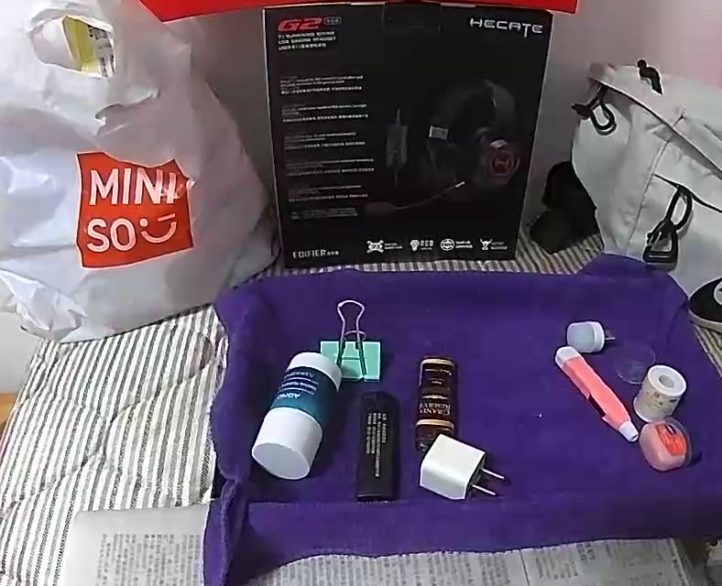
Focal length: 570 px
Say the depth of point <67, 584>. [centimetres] 26.4 centimetres
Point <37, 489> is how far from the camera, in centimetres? 32.7 centimetres
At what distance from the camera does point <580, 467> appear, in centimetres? 31.4 centimetres
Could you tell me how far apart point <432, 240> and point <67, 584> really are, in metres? 0.389 metres
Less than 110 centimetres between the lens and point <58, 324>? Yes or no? yes
